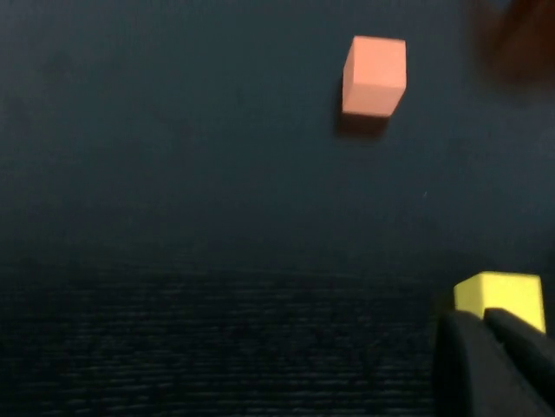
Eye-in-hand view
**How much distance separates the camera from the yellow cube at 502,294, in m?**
roughly 0.318 m

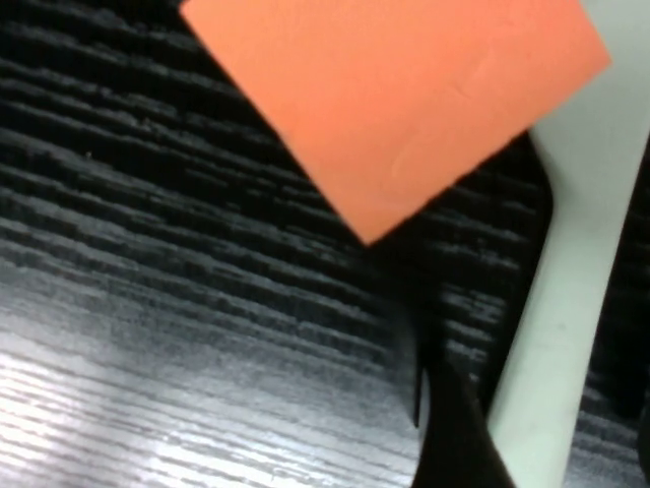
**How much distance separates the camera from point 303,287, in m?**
roughly 0.129 m

